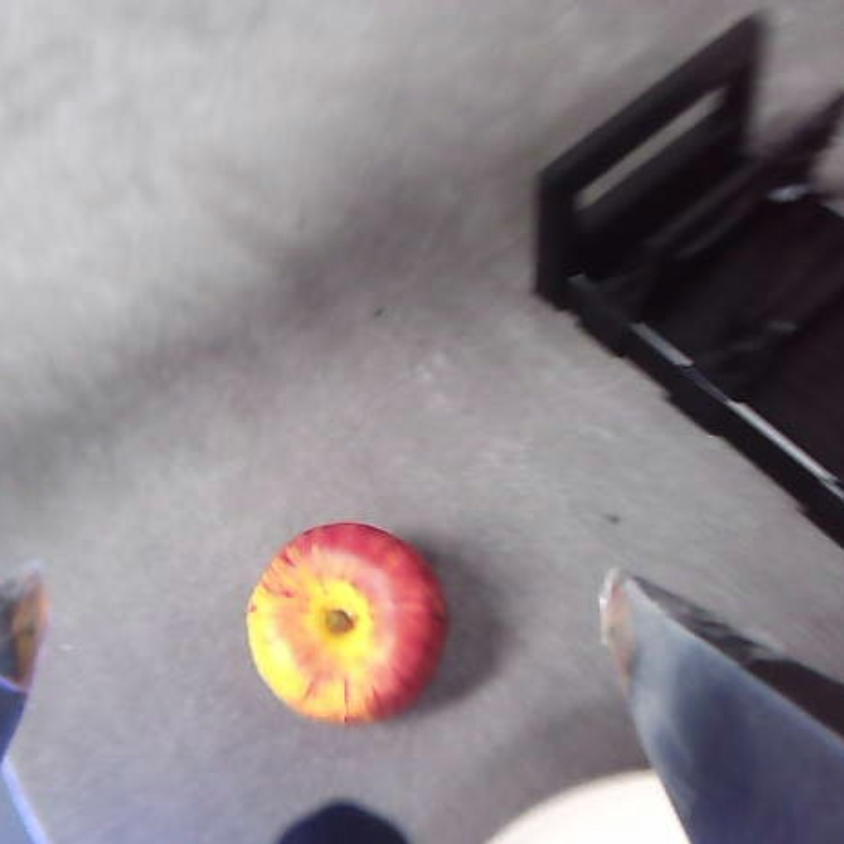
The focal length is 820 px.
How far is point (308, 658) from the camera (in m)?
0.268
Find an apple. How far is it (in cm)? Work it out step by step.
Pixel: (345, 611)
Edges: (296, 710), (398, 540)
Span in the image = √((398 − 296)² + (710 − 540)²) = 198 px
True span ≈ 6.5 cm
Depth = focal length × true span / span in the image = 820 × 6.5 / 198 = 26.9 cm
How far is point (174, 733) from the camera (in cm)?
32.9
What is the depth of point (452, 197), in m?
0.416
